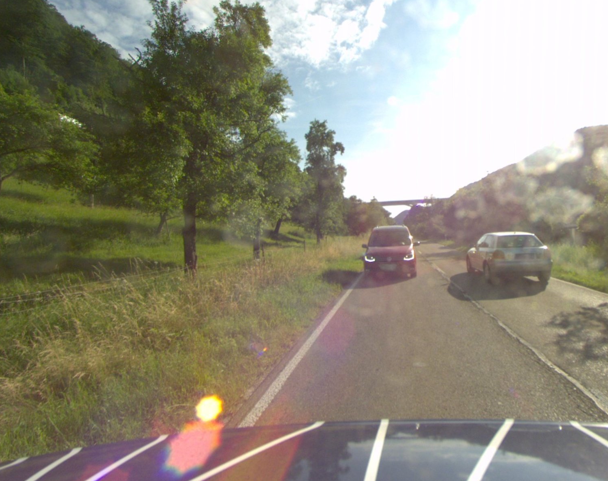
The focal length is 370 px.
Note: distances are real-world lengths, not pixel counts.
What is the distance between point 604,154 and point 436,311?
24.6ft

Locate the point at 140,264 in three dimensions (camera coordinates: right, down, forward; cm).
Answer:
(-539, 82, 1452)

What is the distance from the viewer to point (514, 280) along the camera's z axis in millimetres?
7327

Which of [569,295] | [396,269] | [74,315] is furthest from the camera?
[396,269]

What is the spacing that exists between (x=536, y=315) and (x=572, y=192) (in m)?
67.9

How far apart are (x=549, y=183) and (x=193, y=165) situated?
2824 centimetres

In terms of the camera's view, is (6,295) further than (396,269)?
No

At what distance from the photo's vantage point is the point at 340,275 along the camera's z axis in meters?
13.1

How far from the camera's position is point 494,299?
25.5 ft

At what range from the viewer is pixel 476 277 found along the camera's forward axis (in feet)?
37.1

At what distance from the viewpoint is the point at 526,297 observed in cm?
761

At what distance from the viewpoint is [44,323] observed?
6.87 metres

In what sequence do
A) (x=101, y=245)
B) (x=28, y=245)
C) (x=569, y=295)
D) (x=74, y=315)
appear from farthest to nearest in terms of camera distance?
(x=101, y=245) > (x=28, y=245) > (x=569, y=295) > (x=74, y=315)

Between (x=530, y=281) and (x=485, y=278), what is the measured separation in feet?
8.01

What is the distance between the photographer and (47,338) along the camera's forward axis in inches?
248

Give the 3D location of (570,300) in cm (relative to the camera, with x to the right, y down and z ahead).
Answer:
(583, 133, 700)

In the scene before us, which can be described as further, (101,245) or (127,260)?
(101,245)

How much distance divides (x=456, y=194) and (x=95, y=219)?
56.4 meters

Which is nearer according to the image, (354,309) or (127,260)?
(354,309)

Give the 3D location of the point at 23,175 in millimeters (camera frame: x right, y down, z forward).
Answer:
(-11237, -2753, 18461)

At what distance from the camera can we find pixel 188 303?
796cm

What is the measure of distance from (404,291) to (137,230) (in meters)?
14.7

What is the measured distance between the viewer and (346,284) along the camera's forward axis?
39.2 feet
